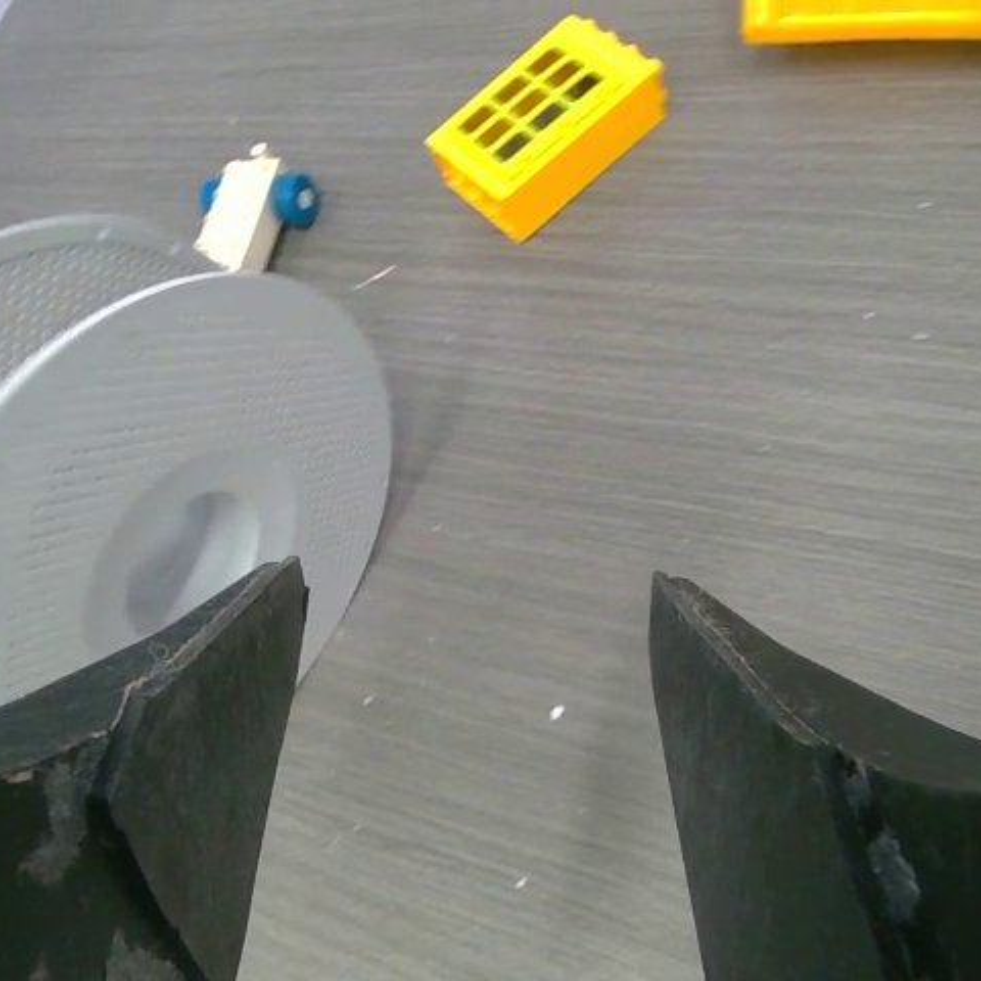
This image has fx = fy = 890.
Which side edge of the image is the spool not nearer to than the yellow block at (571, 107), left or right? Return JSON. Answer: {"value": "right"}
Which way, leftward or rightward in the camera's view, must the spool be slid to knock into the yellow block at (571, 107)? Return JSON. Answer: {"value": "rightward"}
If the image is read out row by row starting from the top, is the yellow block at (571, 107) reached before the spool? Return JSON. Answer: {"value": "yes"}
Suppose a lens blur is added that grows stronger with distance from the camera. Which of the yellow block at (571, 107) or the spool would be less blurred? Return JSON. Answer: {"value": "the spool"}
